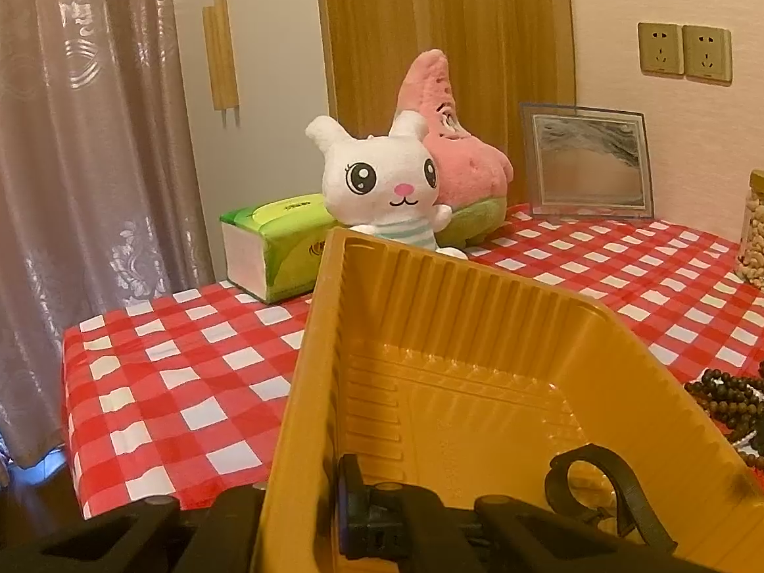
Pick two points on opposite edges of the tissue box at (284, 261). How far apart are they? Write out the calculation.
Physical size ≈ 9.8 cm
Endpoints: (272, 202), (292, 296)
Apparent size = sqrt((292 - 272)^2 + (296 - 202)^2) = 96 px
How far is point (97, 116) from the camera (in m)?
1.07
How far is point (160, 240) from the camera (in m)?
1.30
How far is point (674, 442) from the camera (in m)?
0.20
